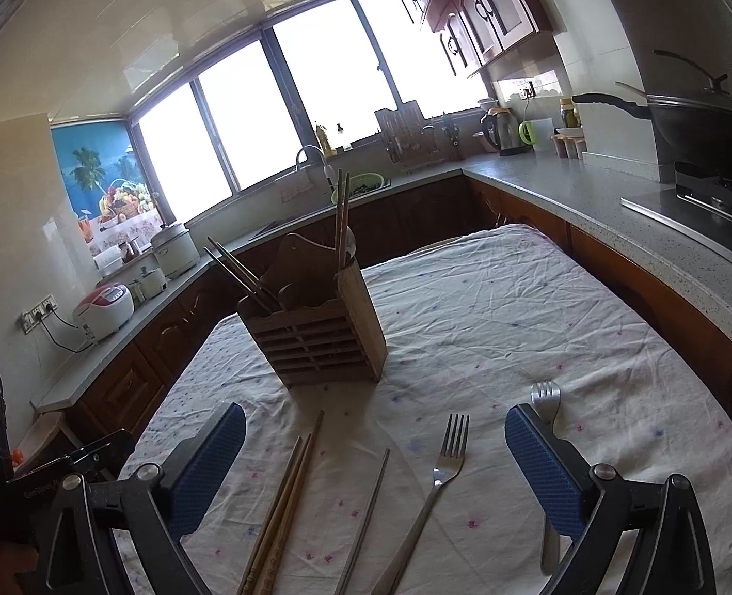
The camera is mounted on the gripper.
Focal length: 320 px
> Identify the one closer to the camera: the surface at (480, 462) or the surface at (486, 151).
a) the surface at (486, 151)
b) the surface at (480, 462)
b) the surface at (480, 462)
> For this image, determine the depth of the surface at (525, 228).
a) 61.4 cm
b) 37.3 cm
a) 61.4 cm
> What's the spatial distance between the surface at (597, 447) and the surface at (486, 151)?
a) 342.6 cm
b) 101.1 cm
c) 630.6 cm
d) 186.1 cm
d) 186.1 cm
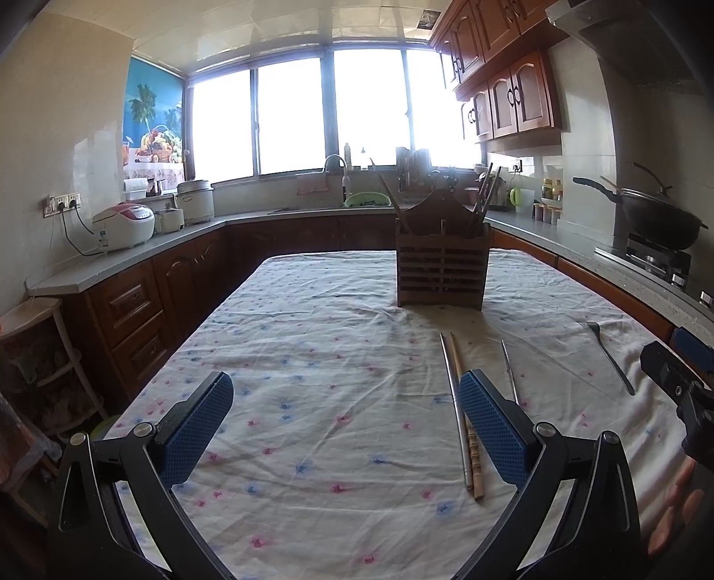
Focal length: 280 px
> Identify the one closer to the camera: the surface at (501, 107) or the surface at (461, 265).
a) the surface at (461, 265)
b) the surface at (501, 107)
a) the surface at (461, 265)
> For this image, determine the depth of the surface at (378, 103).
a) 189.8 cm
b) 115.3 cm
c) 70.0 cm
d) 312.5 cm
a) 189.8 cm
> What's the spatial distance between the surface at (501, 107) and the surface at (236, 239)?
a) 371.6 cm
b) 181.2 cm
b) 181.2 cm
